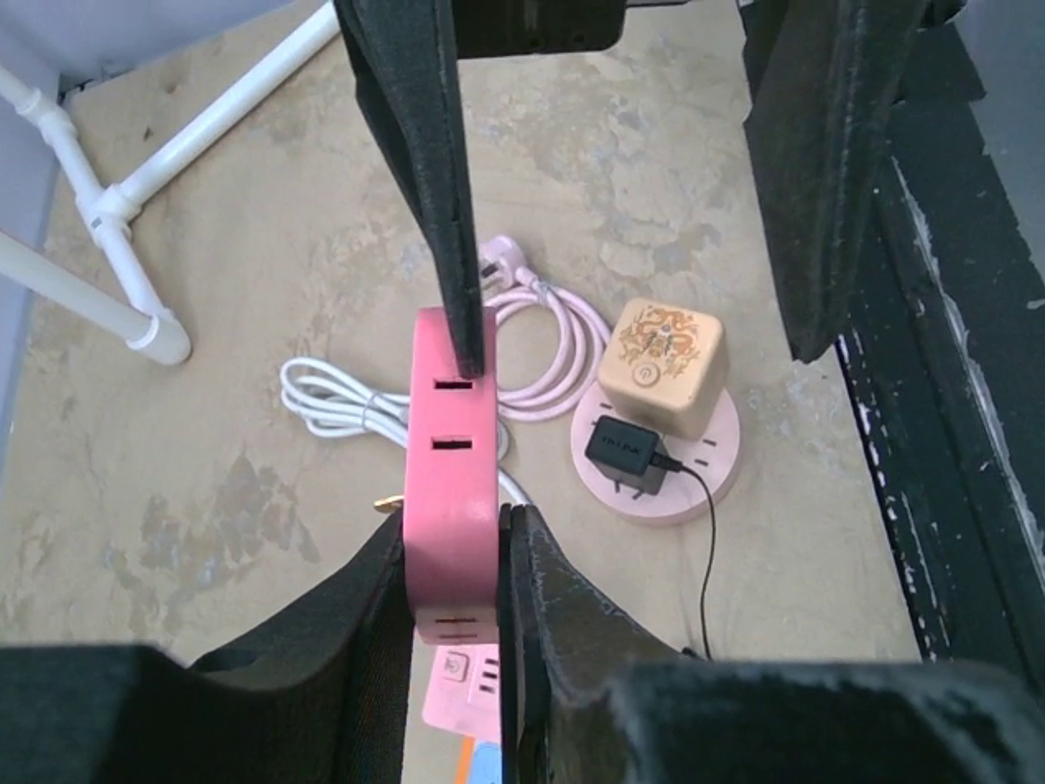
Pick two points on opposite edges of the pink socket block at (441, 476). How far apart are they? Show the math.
True size ≈ 1.6 cm
Edge pixels: (405, 476), (496, 476)
Apparent size = 496 - 405 = 91 px
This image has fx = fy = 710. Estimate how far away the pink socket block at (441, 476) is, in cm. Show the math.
Distance = focal length · true size / apparent size = 710 · 1.6 / 91 = 12.5 cm
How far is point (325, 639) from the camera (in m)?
0.079
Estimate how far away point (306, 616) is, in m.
0.088
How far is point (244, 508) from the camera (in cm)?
53.9
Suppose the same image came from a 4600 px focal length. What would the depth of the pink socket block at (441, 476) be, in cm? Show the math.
Distance = focal length · true size / apparent size = 4600 · 1.6 / 91 = 80.9 cm
